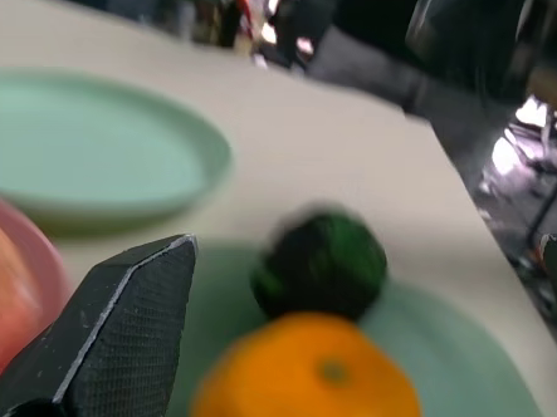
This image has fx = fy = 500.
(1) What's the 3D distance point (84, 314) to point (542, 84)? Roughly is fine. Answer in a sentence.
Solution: Going straight from point (84, 314) to point (542, 84) covers 19 cm.
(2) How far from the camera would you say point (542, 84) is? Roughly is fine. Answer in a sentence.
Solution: Looking through the camera, point (542, 84) is about 19 cm away.
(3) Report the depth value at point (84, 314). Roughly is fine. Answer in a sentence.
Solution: The camera is separated from point (84, 314) by 7 cm.
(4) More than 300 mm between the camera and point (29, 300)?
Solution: nope
